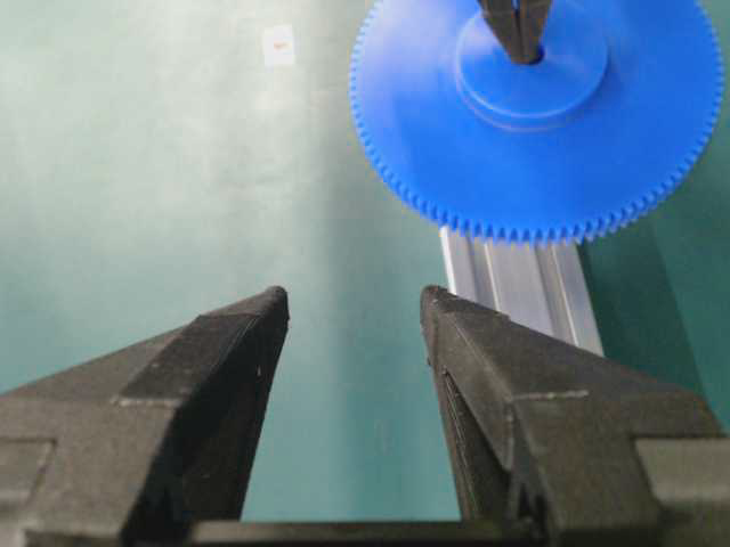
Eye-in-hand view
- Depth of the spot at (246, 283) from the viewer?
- The camera is 38.1 cm from the spot at (246, 283).
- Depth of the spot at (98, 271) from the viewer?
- The camera is 39.7 cm from the spot at (98, 271).
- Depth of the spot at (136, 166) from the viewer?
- The camera is 42.7 cm from the spot at (136, 166).
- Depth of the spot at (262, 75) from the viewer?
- The camera is 44.6 cm from the spot at (262, 75).
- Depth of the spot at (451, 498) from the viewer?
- The camera is 31.7 cm from the spot at (451, 498).
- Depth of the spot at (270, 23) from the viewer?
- The camera is 46.5 cm from the spot at (270, 23).
